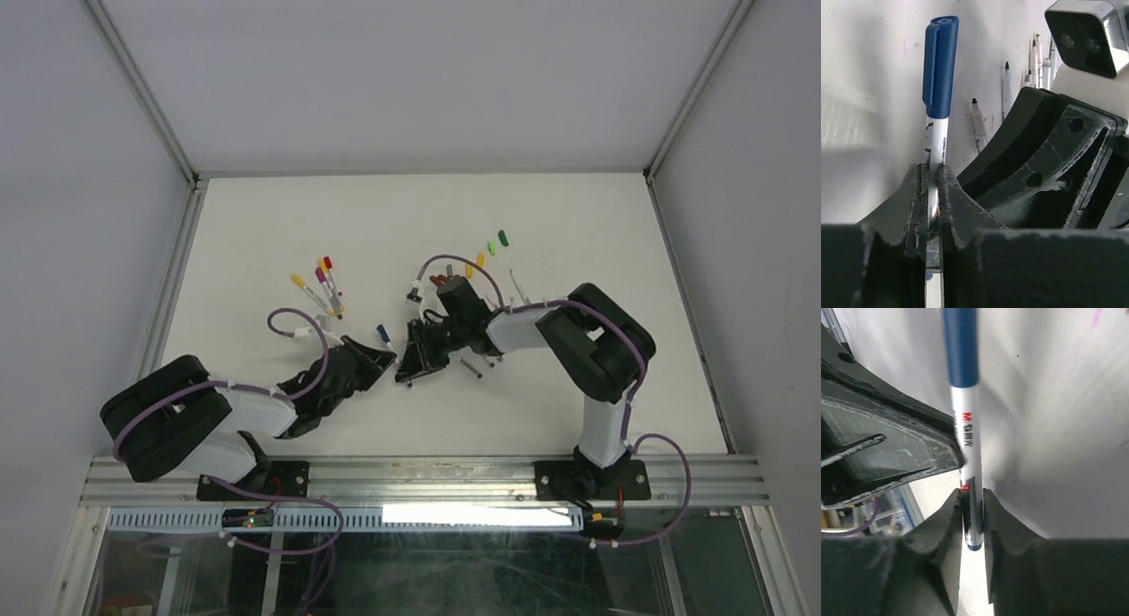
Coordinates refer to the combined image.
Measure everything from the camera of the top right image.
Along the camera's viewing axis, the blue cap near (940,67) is 12cm out.
